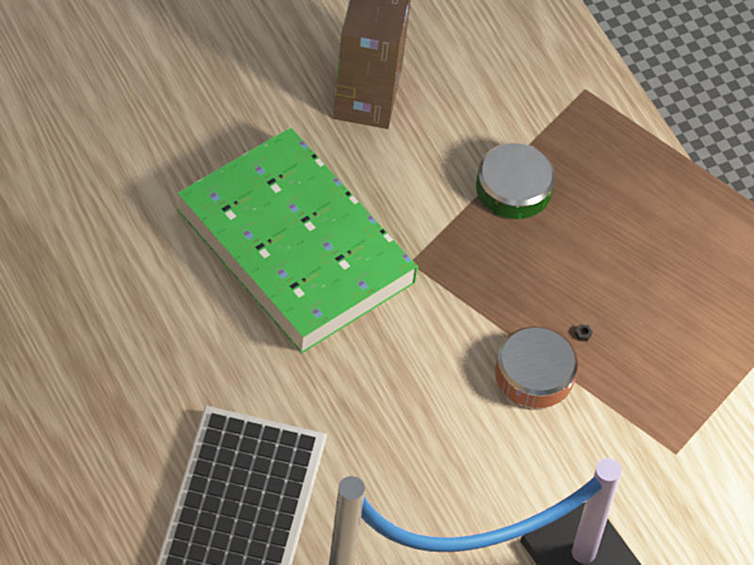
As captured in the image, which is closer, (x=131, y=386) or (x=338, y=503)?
(x=338, y=503)

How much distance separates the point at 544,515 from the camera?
253.6 centimetres

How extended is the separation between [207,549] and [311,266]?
1.139 feet

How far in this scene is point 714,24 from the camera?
4.261 metres

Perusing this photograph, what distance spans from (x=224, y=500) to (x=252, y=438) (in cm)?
7.9

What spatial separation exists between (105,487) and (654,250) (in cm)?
66.5

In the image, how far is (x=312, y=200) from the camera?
287.3 cm

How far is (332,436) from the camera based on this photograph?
275.3 centimetres

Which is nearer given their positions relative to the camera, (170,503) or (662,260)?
(170,503)

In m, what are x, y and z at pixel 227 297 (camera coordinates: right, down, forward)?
(-0.160, 0.016, 2.837)

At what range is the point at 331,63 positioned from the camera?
9.903 ft

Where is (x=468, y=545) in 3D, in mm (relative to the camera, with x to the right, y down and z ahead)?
(86, 245, 2470)

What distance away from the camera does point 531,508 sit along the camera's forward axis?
107.23 inches

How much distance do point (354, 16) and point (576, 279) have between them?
1.223ft

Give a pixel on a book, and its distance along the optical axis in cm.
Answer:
(297, 239), 284.3 cm

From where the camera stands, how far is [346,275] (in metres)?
2.823

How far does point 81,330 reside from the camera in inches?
110.27
